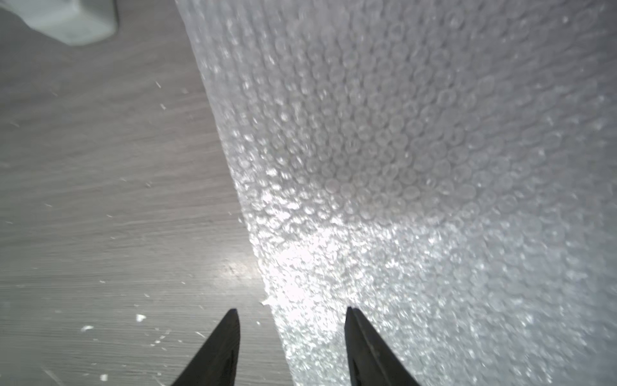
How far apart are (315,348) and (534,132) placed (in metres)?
0.20

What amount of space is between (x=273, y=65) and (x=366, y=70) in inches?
2.22

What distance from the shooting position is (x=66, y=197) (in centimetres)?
19.9

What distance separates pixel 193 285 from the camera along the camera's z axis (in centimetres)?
19.1

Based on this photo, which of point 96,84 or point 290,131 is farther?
point 96,84

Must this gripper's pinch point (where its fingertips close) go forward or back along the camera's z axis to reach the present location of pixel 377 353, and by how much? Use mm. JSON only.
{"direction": "back", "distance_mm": 26}

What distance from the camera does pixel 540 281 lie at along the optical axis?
0.13 metres

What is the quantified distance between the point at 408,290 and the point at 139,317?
24.8 centimetres

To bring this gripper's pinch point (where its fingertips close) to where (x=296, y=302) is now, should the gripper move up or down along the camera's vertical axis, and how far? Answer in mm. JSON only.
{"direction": "down", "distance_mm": 30}

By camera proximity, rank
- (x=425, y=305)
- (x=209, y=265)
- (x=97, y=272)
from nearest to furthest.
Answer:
(x=425, y=305) → (x=209, y=265) → (x=97, y=272)

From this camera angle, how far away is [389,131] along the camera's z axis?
0.429ft

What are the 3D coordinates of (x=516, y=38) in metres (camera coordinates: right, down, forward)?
(0.109, -0.073, 0.109)

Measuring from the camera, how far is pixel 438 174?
5.11 inches

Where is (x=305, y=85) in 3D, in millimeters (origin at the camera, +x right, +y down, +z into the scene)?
(3, -63, 134)

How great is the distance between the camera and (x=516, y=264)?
0.428 ft

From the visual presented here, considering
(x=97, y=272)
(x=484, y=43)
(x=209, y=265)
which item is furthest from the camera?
(x=97, y=272)

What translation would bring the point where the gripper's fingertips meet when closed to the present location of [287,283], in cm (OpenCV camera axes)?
(-1.0, 1.5, 7.5)

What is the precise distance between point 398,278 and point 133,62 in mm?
238

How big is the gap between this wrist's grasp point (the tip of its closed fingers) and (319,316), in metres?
0.09

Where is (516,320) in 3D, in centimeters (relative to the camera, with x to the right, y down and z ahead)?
(13.8, 7.5, 13.7)

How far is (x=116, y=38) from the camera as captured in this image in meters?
0.16

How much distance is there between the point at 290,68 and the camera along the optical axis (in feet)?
0.44

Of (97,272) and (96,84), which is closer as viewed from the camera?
(96,84)

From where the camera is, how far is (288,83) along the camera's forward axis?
0.445 feet

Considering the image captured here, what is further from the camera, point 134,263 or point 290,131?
point 134,263

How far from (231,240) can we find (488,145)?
180 mm

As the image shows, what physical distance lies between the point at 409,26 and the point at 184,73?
144 millimetres
